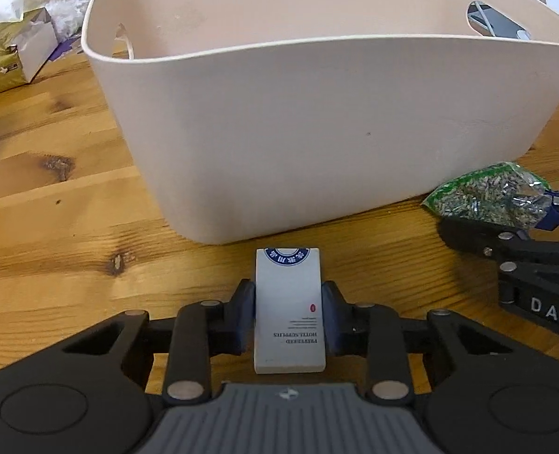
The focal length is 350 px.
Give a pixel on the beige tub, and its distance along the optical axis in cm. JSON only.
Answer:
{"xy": [335, 125], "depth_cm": 12.2}

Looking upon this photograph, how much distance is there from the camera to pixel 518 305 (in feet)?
0.38

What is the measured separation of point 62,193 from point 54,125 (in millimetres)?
94

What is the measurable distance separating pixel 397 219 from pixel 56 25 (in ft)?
1.55

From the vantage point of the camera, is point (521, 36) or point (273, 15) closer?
point (273, 15)

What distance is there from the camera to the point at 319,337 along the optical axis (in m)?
0.13

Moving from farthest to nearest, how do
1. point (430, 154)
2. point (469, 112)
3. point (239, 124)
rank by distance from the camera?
point (430, 154)
point (469, 112)
point (239, 124)

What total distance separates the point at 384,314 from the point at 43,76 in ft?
1.37

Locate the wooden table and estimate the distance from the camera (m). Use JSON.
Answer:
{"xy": [54, 237], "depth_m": 0.191}

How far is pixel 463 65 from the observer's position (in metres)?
0.11

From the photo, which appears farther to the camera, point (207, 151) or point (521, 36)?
point (521, 36)

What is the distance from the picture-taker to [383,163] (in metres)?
0.15

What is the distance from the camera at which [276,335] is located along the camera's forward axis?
134 millimetres

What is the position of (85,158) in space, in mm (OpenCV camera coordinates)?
(-146, -49, 230)

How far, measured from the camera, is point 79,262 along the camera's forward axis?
0.18 m

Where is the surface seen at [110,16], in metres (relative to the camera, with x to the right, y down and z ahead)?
(-0.094, -0.114, 0.150)

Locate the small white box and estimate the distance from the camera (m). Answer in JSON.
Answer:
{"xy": [289, 312], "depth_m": 0.138}

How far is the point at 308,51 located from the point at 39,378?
0.352 feet

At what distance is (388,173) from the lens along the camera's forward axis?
16.1 cm

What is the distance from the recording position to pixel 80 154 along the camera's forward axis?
233mm
